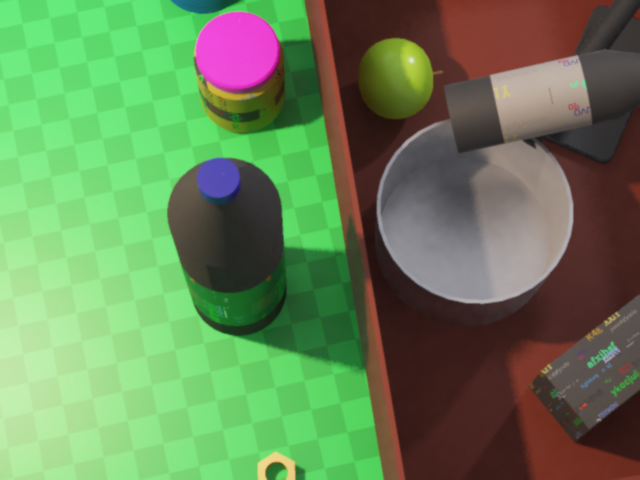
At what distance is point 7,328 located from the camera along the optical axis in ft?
4.220

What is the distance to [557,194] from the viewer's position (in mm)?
1256

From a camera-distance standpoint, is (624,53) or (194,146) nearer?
(624,53)

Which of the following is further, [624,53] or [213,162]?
[624,53]

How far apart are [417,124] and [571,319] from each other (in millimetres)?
235

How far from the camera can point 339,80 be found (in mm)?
1356

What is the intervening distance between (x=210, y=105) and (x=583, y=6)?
38.2cm

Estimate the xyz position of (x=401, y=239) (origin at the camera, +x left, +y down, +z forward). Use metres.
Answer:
(-0.075, 0.000, 1.306)

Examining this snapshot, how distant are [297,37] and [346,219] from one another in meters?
0.226

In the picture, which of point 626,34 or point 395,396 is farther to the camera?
point 626,34

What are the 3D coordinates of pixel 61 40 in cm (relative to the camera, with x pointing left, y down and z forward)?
(25.1, -19.3, 136.9)

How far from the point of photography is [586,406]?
46.97 inches

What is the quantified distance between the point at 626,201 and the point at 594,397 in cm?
21.9

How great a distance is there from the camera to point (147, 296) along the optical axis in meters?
1.296

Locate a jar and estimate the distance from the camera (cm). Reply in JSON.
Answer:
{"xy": [240, 72], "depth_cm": 124.5}

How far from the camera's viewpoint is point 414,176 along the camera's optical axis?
1.324 m

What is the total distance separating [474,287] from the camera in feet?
4.244

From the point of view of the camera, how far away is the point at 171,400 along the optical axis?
1.268 meters
